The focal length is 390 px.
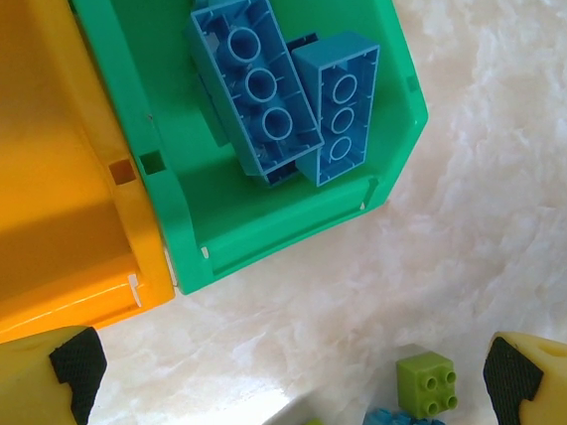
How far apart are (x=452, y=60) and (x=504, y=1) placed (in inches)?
3.07

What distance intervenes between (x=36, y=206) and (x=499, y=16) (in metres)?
0.34

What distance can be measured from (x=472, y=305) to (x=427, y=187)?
96mm

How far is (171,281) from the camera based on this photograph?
163 mm

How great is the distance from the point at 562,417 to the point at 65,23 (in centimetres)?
16.0

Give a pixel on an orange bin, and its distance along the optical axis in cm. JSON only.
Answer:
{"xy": [48, 212], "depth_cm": 18.4}

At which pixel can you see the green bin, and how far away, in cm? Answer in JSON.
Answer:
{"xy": [276, 228], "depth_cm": 18.6}

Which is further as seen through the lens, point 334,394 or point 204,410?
point 334,394

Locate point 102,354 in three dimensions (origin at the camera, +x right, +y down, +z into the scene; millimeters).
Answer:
(-45, 36, 98)

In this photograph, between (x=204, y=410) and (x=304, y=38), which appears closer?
(x=304, y=38)

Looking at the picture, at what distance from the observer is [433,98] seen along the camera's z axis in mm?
272

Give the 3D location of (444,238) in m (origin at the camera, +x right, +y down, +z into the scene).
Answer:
(0.115, 0.019, 0.276)

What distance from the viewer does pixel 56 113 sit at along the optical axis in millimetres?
185

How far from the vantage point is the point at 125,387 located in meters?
0.20

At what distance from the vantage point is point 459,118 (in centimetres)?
28.1

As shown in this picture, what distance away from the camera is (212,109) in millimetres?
167

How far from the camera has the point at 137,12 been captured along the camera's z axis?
0.20m

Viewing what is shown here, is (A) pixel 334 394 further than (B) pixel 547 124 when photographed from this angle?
No

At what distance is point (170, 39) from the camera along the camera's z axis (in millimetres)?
203
